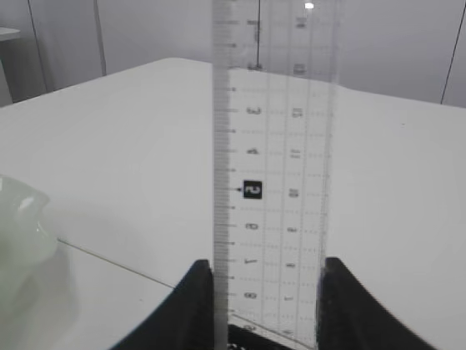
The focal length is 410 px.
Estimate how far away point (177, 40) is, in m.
0.994
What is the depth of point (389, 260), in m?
0.344
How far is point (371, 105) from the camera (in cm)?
71.4
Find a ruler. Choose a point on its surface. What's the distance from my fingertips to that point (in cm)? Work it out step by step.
Where the fingertips would meet: at (264, 271), depth ~ 12.1 cm
Ruler: at (275, 46), depth ~ 9.8 cm
Forward = object depth - fingertip depth = 9.8 - 12.1 = -2.3 cm
Right of the fingertips ~ 0.3 cm
Down from the fingertips ~ -5.8 cm
Straight-line distance = sqrt(forward**2 + right**2 + down**2) = sqrt((-2.3)**2 + 0.3**2 + (-5.8)**2) = 6.2 cm
